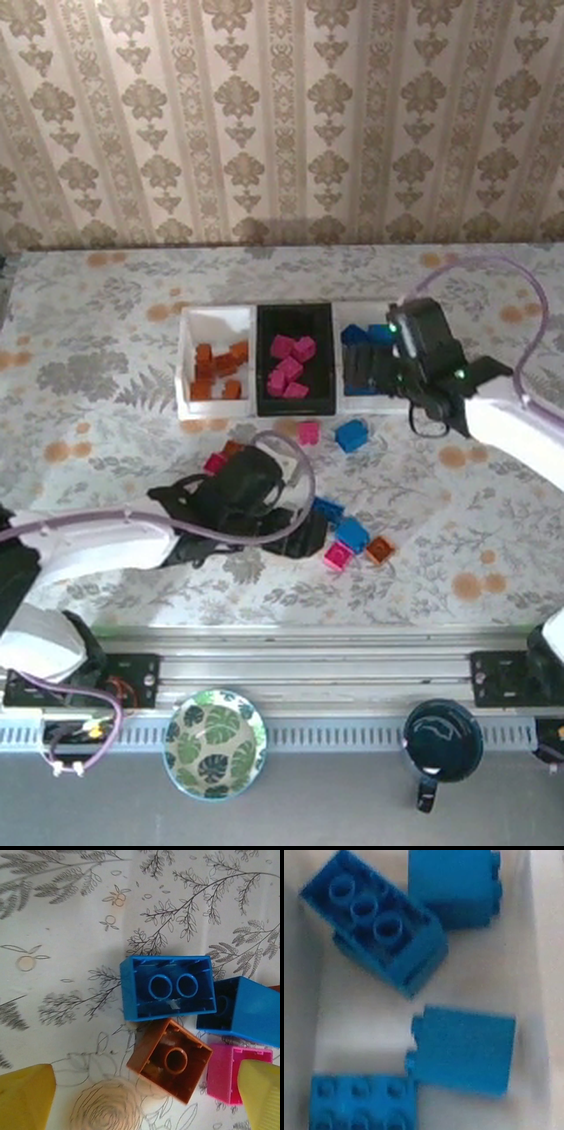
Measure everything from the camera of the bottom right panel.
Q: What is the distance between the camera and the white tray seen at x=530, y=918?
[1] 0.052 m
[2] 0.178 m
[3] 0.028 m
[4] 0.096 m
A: 2
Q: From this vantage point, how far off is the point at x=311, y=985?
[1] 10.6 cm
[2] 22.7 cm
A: 2
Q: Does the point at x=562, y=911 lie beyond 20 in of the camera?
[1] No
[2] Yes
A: 1
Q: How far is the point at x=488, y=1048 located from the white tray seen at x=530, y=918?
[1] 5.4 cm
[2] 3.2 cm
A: 1
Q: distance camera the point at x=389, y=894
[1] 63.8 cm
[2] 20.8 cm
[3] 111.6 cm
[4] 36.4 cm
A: 2
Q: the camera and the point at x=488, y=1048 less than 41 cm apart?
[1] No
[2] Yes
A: 2
